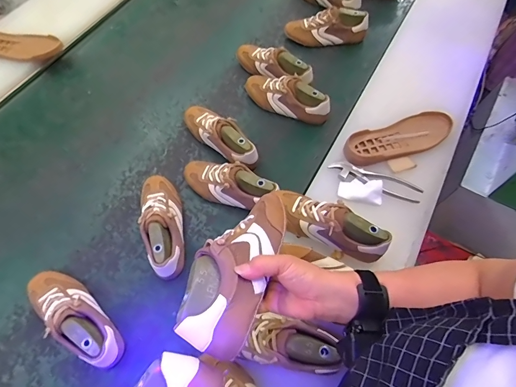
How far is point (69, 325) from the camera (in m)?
0.57
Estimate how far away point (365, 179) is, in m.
0.69
